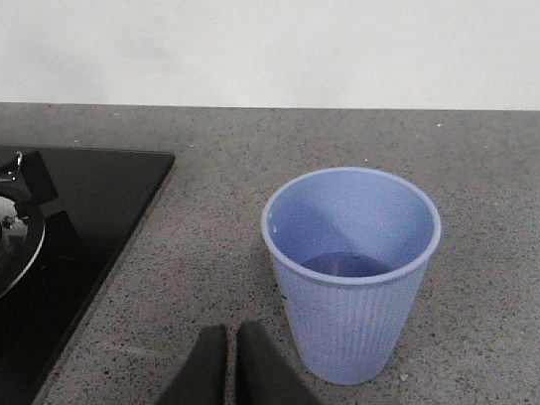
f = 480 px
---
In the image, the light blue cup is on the right.
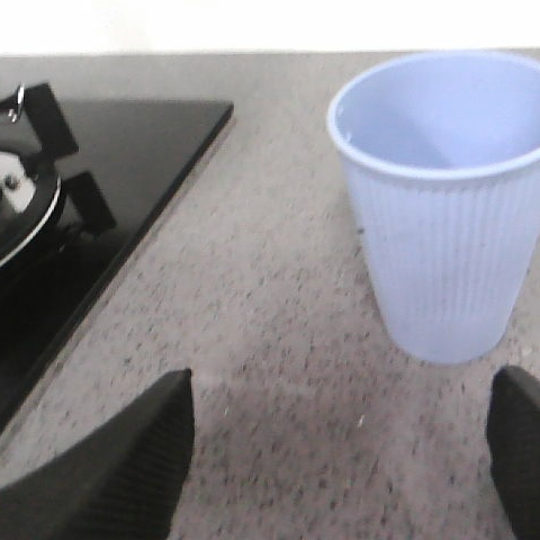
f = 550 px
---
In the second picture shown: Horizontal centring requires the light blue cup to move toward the left.
